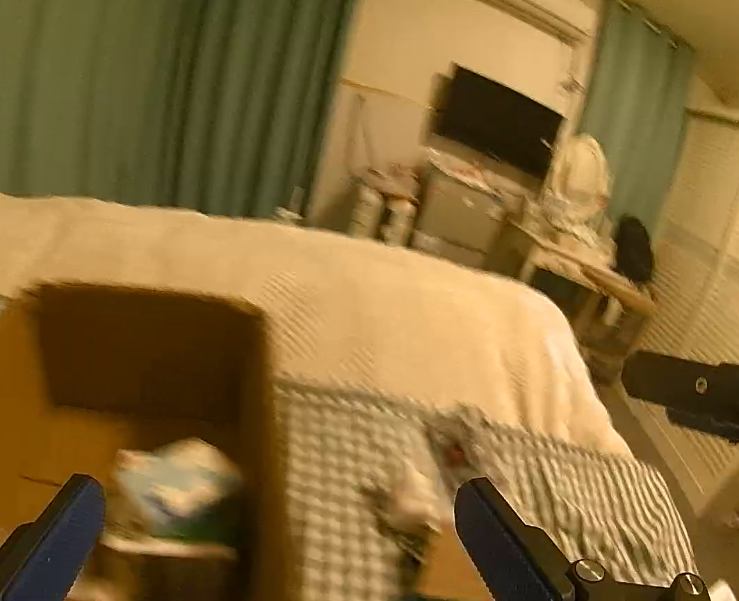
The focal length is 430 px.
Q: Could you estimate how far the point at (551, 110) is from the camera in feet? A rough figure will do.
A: 7 ft.
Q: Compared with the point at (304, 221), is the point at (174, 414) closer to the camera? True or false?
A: True.
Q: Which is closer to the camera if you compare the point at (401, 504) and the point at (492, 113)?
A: The point at (401, 504).
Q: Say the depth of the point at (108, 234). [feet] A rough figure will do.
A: 2 ft.
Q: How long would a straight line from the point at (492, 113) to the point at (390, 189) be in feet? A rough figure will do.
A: 3 ft.
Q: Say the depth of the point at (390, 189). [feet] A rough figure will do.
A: 7 ft.
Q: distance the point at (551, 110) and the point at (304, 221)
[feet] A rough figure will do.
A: 5 ft.
